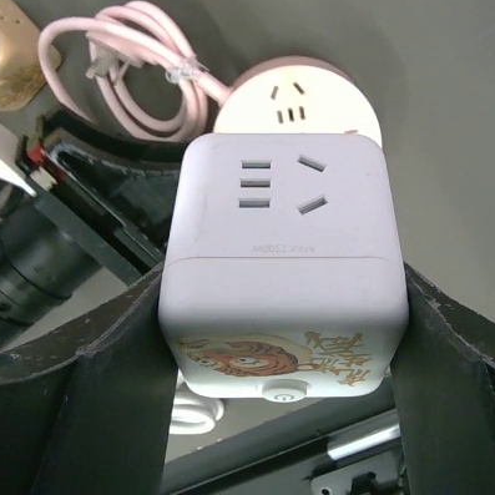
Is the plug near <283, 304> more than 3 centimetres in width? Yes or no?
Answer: yes
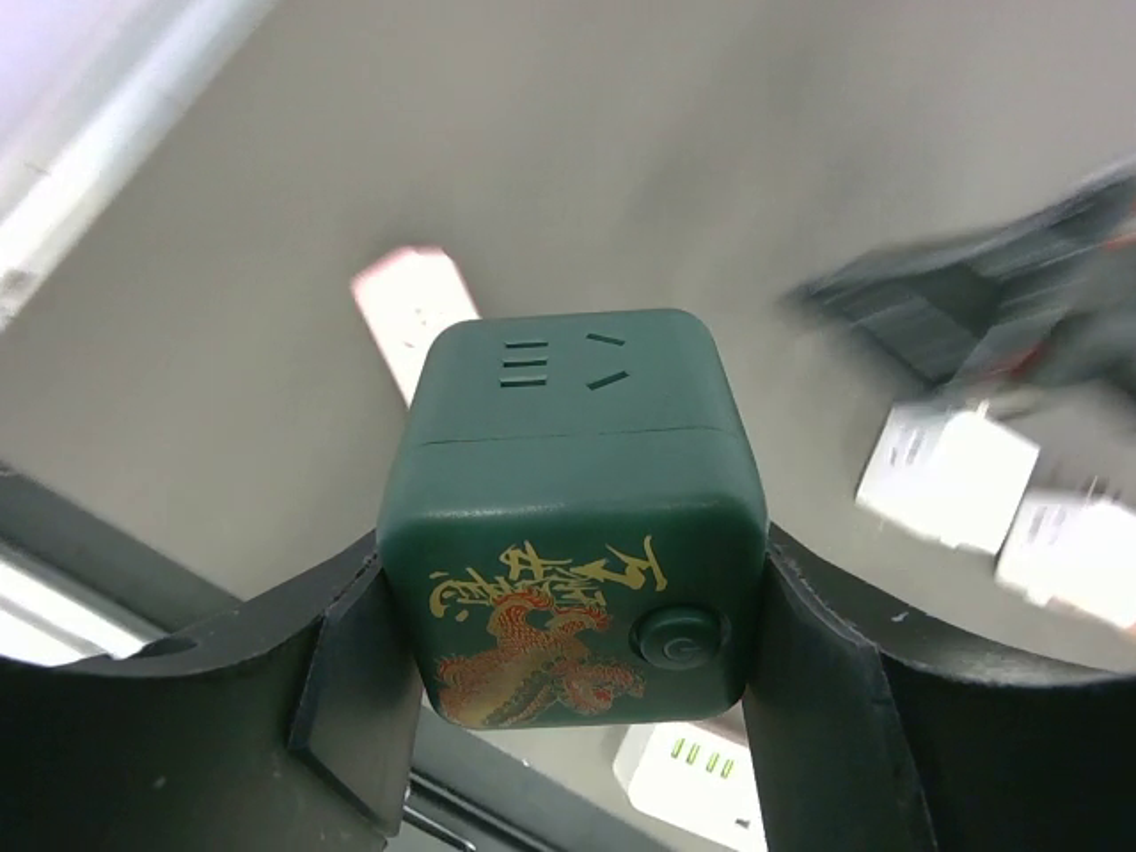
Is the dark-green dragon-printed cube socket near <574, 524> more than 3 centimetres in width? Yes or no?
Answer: yes
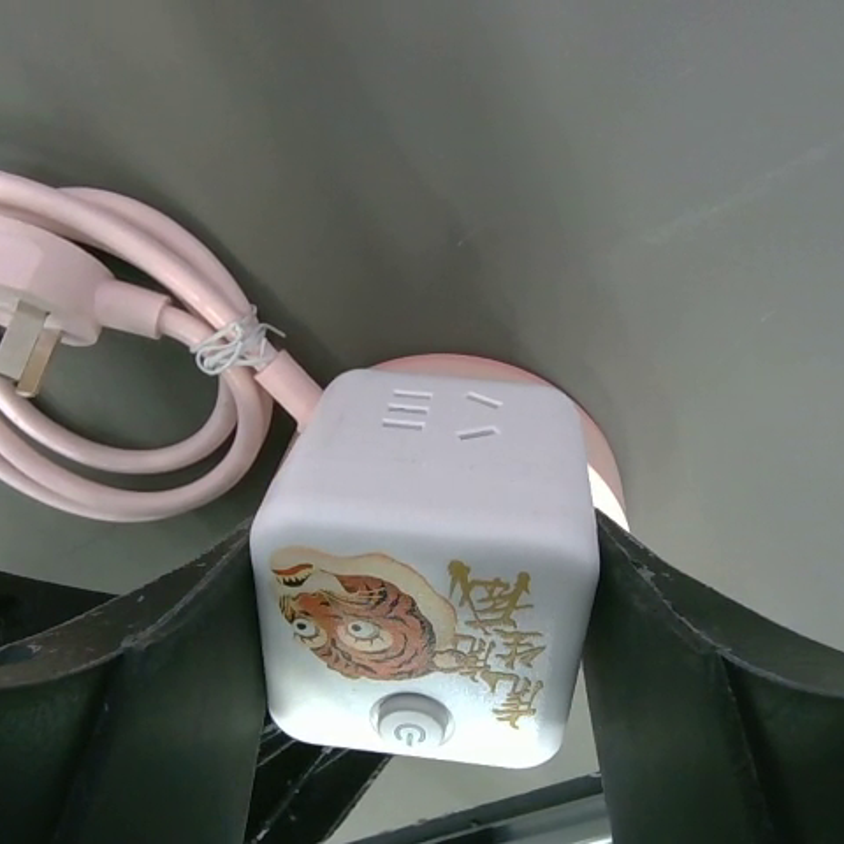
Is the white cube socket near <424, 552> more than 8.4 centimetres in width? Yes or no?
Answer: no
